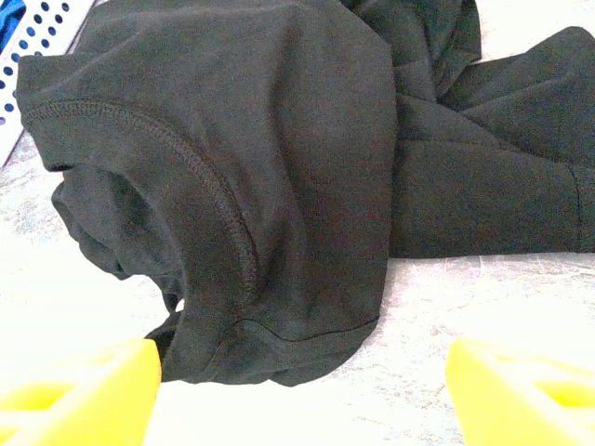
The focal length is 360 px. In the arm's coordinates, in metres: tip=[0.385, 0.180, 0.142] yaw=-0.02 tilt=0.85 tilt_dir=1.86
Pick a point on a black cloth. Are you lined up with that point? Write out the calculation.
Black cloth: at (251, 150)
Where the gripper would land if it went straight down: (374, 353)
Offset right in the image ≈ -0.033 m
Offset up in the image ≈ 0.082 m
Image right, in the arm's axes = (cos(yaw), sin(yaw)) = (cos(-0.02), sin(-0.02)) = (1.000, -0.020)
Image up, in the arm's axes = (-sin(yaw), cos(yaw)) = (0.020, 1.000)
Move = offset right × image right + offset up × image up = -0.033 × (1.000, -0.020) + 0.082 × (0.020, 1.000) = (-0.031, 0.083) m
Goal = tip + move = (0.385, 0.180) + (-0.031, 0.083) = (0.354, 0.263) m
Distance to move = √((-0.031)² + 0.083²) = 0.089 m
Lined up (within 0.02 m)? 0.089 ≥ 0.02, so no
